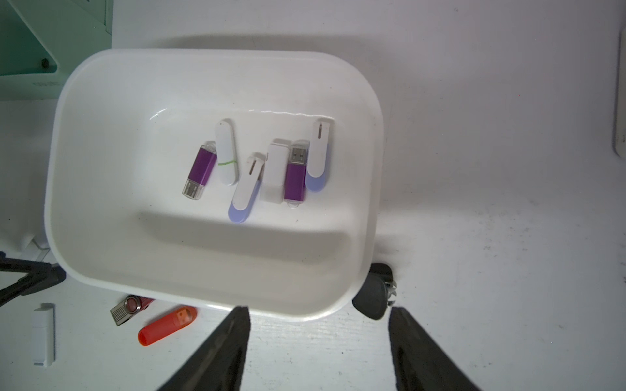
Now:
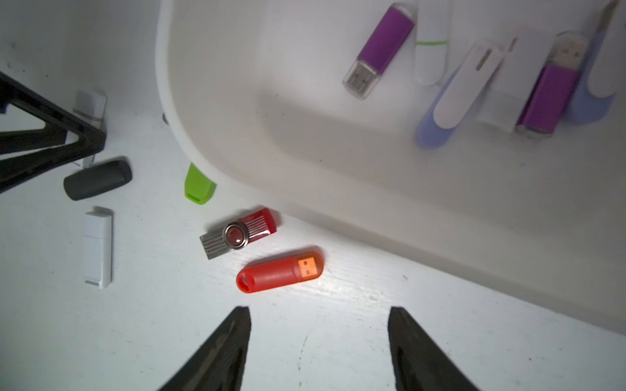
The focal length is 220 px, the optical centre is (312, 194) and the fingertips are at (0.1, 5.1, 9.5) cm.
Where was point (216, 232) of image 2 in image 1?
[120, 305]
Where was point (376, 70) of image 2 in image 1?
[198, 183]
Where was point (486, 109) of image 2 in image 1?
[262, 194]
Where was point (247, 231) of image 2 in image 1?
[139, 299]
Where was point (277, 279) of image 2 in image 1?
[164, 330]
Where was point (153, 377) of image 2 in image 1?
out of view
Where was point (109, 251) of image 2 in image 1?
[51, 335]
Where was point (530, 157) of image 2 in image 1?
[299, 215]
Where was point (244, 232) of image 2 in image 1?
[137, 301]
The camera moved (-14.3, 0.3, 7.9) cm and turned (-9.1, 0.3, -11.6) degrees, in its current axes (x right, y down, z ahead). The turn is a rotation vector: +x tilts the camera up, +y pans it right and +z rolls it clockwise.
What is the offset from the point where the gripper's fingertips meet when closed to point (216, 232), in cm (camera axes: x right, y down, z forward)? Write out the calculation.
In image 1: (120, 305)
Lens distortion: small
With the camera's turn undone = (120, 305) rotated by (9.1, -0.3, 11.6) degrees = (114, 227)
Shift in x = 114 - 216 = -102 px
Pixels from centre = 114 - 312 = -198 px
Depth = (focal length * move right - pixels from centre * move ahead) / shift = (220 * (-14.3) - (-198) * 7.9) / (-102) = (-3146 - (-1564.2)) / (-102) = -1581.8 / (-102) = 15.5 cm
Right of the camera ~ -6.8 cm
Down from the camera ~ 2.5 cm
Offset = (right, down, depth) - fingertips = (-6.8, 2.5, 15.5) - (0.1, 5.1, 9.5) = (-6.9, -2.6, 6.0) cm
Between the fingers? no
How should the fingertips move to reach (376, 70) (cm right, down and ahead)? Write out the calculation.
In image 1: (198, 183)
Lens distortion: small
With the camera's turn undone = (198, 183) rotated by (9.1, -0.3, 11.6) degrees = (201, 124)
Shift in x = 201 - 376 = -175 px
Pixels from centre = 201 - 312 = -111 px
Depth = (focal length * move right - pixels from centre * move ahead) / shift = (220 * (-14.3) - (-111) * 7.9) / (-175) = (-3146 - (-876.9)) / (-175) = -2269.1 / (-175) = 13.0 cm
Right of the camera ~ 3.8 cm
Down from the camera ~ -6.9 cm
Offset = (right, down, depth) - fingertips = (3.8, -6.9, 13.0) - (0.1, 5.1, 9.5) = (3.7, -12.0, 3.5) cm
Between the fingers? no
